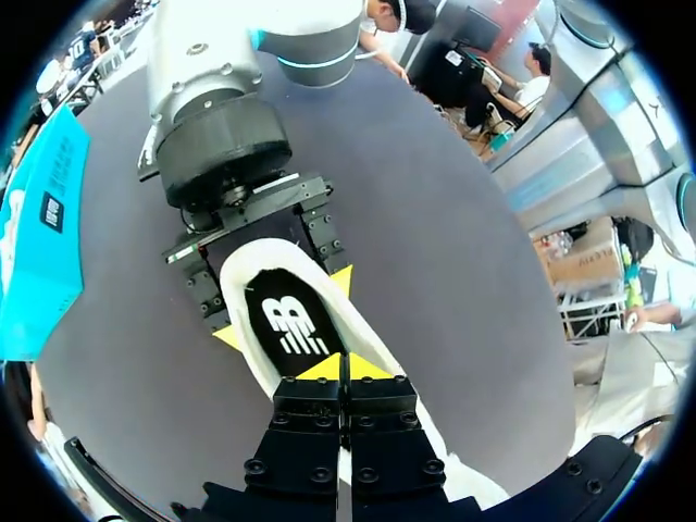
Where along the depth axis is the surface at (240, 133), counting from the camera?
2.9 inches
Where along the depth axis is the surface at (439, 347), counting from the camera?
9.1 inches
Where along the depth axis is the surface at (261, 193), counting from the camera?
5.5 inches
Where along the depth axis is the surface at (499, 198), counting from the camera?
12.5 inches
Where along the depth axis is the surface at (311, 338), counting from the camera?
6.6 inches
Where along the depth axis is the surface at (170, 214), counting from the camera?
8.0 inches
